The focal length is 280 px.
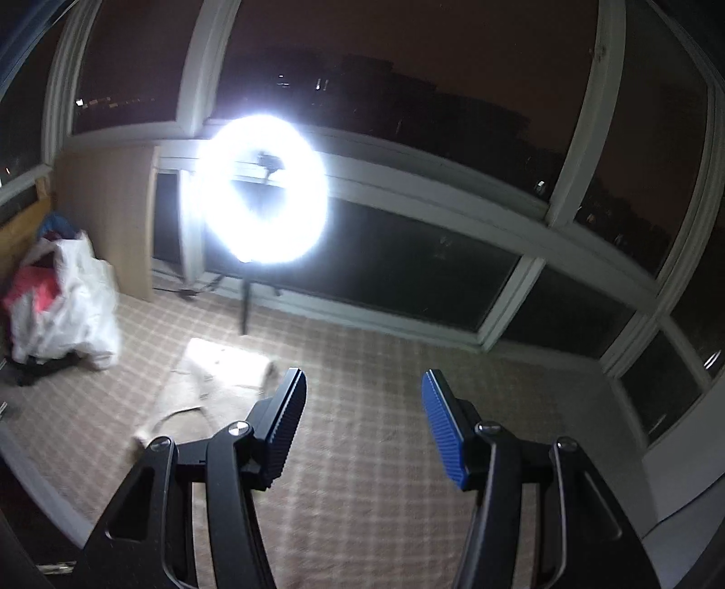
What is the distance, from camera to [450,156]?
0.51 metres

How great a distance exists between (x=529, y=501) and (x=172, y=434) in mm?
703

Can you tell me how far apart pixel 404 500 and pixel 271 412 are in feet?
1.44

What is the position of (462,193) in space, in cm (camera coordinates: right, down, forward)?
(19.8, -21.4, 49.5)

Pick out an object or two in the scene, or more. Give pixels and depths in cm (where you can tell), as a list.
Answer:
- mat (385, 453): 45.7 cm
- garment (218, 376): 44.3 cm
- bag (77, 308)

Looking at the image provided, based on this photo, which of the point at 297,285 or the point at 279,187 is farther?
the point at 297,285

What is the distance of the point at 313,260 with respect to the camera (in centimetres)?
68.0

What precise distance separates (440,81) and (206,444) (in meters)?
0.64

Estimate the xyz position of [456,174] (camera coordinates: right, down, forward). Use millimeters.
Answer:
(197, -267, 519)

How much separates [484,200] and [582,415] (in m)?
0.71

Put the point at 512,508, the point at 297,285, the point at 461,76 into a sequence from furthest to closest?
the point at 297,285 > the point at 461,76 > the point at 512,508

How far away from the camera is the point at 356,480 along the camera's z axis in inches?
15.97

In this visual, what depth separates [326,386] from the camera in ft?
1.81

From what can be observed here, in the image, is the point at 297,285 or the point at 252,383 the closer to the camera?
the point at 252,383

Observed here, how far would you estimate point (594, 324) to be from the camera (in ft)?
2.36

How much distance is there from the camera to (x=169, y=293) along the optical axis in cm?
63.4

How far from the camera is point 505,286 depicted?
671 mm

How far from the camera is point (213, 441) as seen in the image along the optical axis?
68 millimetres
